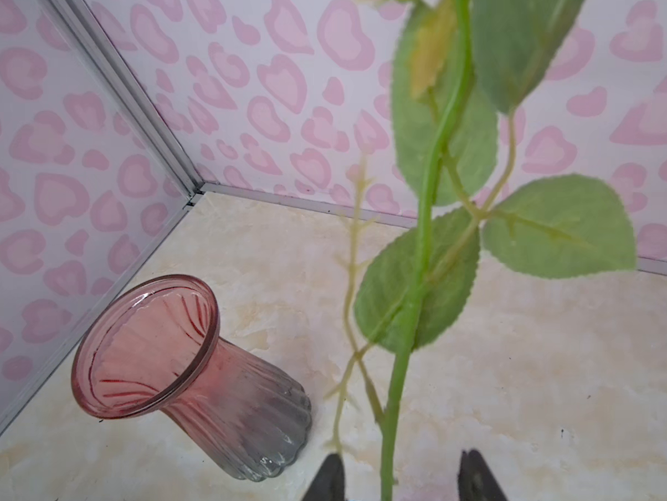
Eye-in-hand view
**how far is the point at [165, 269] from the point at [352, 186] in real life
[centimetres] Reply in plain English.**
The distance of the point at [352, 186] from the point at [165, 269] is about 32.0 centimeters.

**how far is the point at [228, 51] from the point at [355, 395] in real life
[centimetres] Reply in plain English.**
The distance of the point at [355, 395] from the point at [228, 51] is about 44.7 centimeters.

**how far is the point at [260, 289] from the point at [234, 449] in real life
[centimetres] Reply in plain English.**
The distance of the point at [234, 449] from the point at [260, 289] is about 25.0 centimeters.

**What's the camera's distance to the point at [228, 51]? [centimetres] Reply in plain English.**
The distance between the lens and the point at [228, 51] is 53.3 centimeters.

